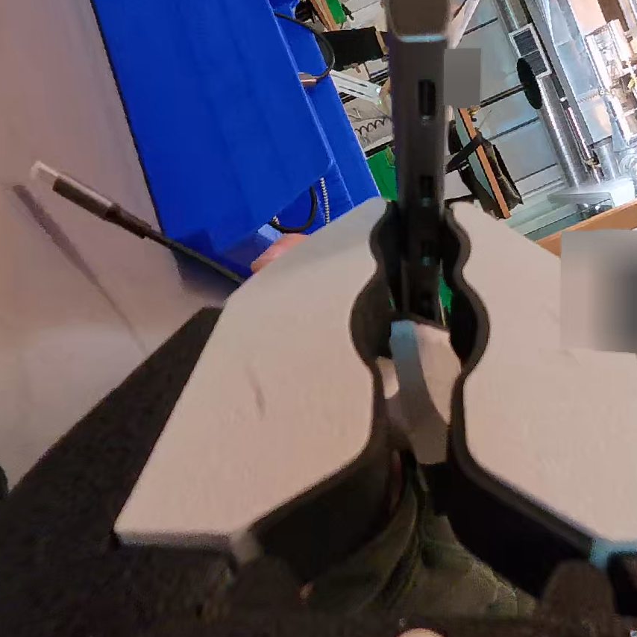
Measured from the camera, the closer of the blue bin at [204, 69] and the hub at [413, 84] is the hub.
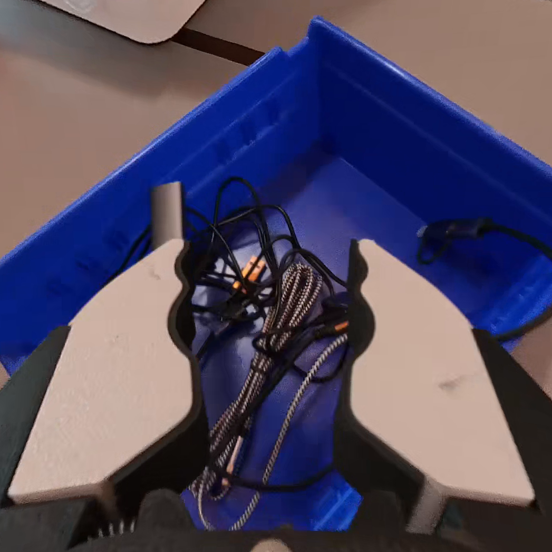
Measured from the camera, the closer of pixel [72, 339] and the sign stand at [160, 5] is pixel [72, 339].
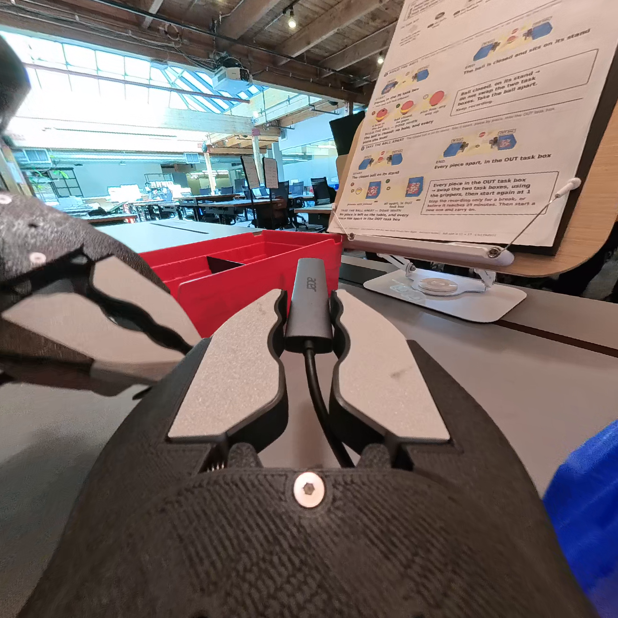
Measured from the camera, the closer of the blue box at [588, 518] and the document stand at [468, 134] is the blue box.
